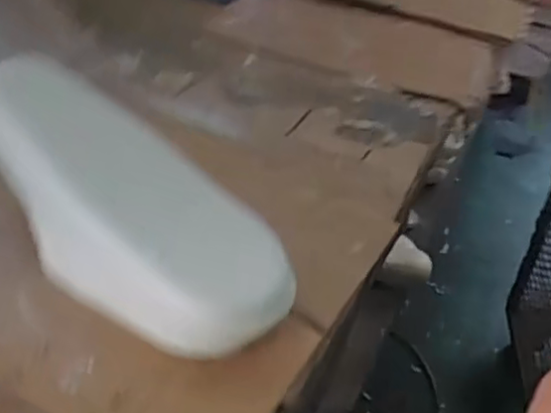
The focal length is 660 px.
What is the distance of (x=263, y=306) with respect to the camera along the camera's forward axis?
780 millimetres

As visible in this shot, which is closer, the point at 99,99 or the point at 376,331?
the point at 99,99

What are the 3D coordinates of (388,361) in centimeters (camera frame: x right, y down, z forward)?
(29.8, 40.9, 173.1)

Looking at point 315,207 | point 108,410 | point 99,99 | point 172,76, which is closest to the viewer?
point 108,410

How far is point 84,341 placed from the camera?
0.787 m

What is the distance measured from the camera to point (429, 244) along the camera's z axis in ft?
6.525

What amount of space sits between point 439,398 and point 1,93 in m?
1.311

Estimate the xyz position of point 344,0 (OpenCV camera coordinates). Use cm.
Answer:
(18.3, -55.0, 176.1)

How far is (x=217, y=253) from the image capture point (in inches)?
31.55

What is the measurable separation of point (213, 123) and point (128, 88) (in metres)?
0.186

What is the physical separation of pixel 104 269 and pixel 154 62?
0.706 m

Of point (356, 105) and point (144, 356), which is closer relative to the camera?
point (144, 356)

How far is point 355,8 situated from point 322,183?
0.851 m

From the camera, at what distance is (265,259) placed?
80.7cm

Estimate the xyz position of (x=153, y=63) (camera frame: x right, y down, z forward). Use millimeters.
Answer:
(-254, -298, 1383)

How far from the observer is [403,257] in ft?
5.832

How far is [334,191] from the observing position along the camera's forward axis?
106.4 centimetres

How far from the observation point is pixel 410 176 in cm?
109.2

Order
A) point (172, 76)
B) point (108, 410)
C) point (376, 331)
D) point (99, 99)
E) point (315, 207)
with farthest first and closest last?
point (376, 331) → point (172, 76) → point (315, 207) → point (99, 99) → point (108, 410)

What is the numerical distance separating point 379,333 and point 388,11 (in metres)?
0.870

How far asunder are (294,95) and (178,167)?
628mm

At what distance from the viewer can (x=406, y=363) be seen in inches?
68.43

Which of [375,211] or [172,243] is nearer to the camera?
[172,243]
